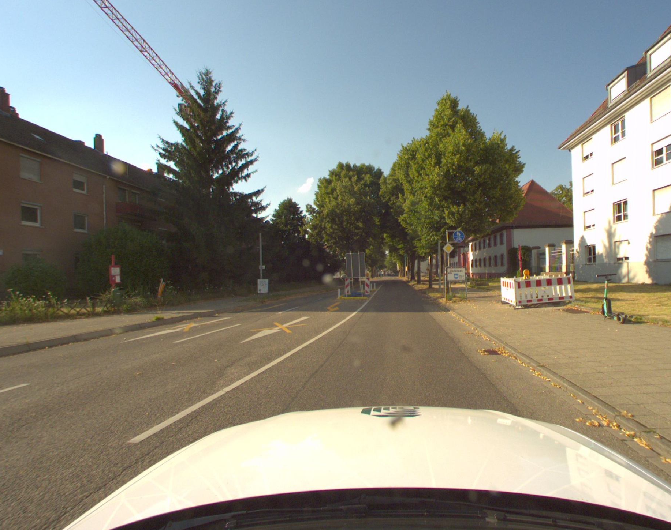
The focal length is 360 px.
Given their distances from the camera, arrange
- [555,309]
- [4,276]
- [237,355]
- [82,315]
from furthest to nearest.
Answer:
1. [4,276]
2. [82,315]
3. [555,309]
4. [237,355]

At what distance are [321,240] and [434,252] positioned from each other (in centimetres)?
1849

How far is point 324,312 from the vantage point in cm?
1434

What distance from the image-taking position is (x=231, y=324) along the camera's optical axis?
37.7 feet

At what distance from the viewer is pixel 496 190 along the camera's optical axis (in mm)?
16297

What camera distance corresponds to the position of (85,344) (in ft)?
30.2

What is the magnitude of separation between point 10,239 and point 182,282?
9.25 meters

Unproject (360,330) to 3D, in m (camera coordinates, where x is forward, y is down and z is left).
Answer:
(9.83, 1.79, -0.74)

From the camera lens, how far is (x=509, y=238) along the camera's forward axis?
44.3 meters

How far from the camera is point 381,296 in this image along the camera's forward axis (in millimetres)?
23646

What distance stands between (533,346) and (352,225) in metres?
35.8

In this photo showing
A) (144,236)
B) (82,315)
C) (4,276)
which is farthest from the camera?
(144,236)

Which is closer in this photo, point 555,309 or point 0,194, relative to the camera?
point 555,309

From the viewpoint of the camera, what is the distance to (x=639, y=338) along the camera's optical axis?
20.7ft

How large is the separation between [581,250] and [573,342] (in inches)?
997

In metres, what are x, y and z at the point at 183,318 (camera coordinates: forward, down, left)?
(13.78, 1.92, 5.35)

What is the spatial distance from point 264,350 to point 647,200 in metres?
23.9

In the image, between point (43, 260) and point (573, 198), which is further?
point (573, 198)

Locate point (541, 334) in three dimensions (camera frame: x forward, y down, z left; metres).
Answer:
(7.52, 1.58, -4.75)

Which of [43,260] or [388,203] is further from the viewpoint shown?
[388,203]

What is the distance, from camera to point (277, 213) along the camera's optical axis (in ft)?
176

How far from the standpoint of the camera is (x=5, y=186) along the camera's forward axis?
75.7 ft

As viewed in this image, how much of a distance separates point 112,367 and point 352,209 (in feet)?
113
